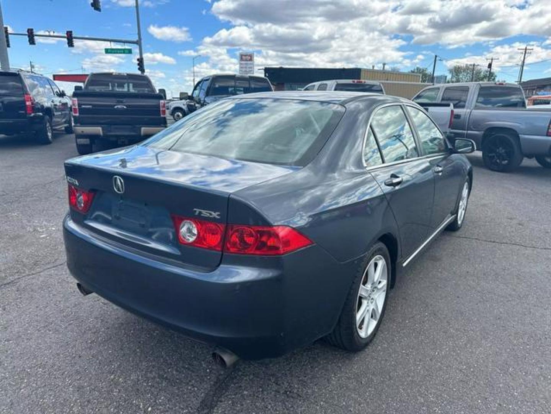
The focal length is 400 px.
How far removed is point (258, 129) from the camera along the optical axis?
278 cm

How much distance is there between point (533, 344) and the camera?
2.76 meters

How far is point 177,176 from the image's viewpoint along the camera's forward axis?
211 cm

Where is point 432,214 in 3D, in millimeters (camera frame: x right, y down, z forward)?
(1431, 65, 3660)

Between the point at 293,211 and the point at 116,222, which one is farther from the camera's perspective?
the point at 116,222

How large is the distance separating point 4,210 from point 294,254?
528 cm

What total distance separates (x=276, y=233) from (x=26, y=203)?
541cm

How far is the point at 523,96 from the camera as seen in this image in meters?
10.0

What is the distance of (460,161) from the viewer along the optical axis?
453cm

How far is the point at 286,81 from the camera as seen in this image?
43750mm

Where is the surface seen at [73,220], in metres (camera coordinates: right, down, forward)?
(-1.33, 0.09, 2.63)

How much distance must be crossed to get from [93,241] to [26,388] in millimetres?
882

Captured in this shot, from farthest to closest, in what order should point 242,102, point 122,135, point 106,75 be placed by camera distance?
point 106,75, point 122,135, point 242,102

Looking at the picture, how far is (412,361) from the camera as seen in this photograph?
2.55m

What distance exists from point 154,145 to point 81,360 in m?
1.52

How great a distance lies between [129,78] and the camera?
37.9ft

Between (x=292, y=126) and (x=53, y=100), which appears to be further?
(x=53, y=100)

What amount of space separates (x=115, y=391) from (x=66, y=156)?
9.17m

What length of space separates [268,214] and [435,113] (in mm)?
9291

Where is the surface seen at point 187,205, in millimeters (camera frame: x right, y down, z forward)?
(-429, -8, 1951)

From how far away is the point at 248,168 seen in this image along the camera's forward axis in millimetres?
2264

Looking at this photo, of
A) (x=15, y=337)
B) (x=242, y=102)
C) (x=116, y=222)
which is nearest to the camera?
(x=116, y=222)

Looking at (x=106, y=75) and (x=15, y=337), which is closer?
(x=15, y=337)
